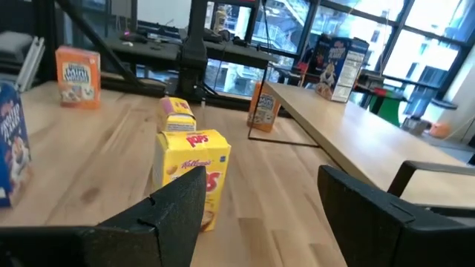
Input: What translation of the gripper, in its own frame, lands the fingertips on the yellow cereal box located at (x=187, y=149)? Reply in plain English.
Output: It's 0.07 meters left, 0.04 meters down and 0.12 meters forward in the gripper's frame.
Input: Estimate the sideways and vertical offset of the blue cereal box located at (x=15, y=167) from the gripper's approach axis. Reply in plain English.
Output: The in-plane displacement from the gripper axis to the blue cereal box located at (x=15, y=167) amounts to 0.27 meters left and 0.08 meters down.
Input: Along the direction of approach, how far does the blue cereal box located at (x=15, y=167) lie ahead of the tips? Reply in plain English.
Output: Looks like 0.15 meters.
